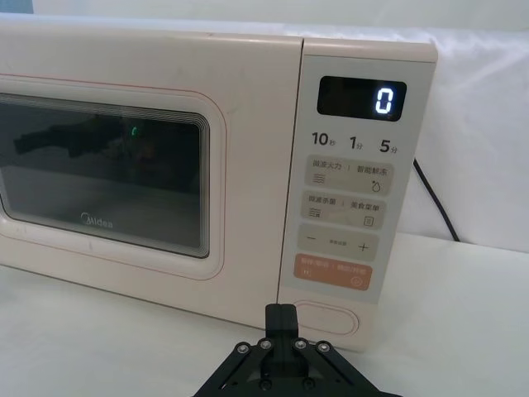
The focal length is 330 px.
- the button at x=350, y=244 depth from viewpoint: 0.244 m
